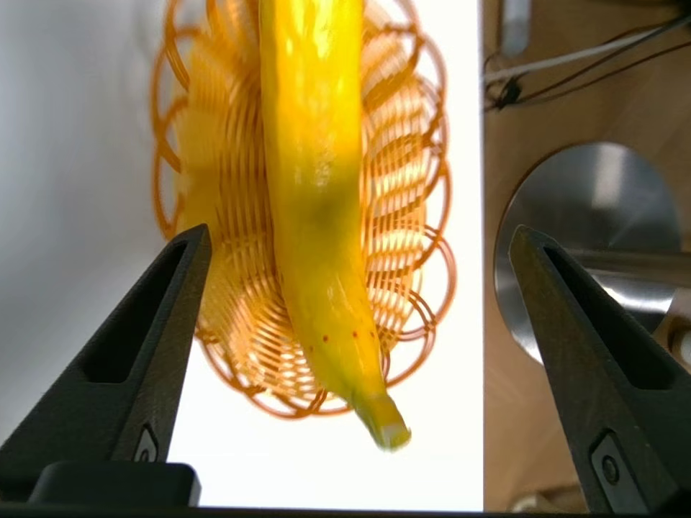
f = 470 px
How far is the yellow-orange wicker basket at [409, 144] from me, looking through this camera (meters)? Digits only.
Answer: 0.206
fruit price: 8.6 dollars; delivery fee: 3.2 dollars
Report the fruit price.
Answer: 8.6 dollars
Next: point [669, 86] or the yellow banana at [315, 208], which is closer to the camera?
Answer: yellow banana at [315, 208]
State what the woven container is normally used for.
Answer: holding fruit or bread
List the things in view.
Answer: A banana in a wicker basket on a white surface, with a round metal base, some cables and black gripper fingers around it.
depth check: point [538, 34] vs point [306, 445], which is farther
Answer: point [538, 34]
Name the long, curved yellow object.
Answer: a banana
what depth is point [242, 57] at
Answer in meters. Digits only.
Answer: 0.180
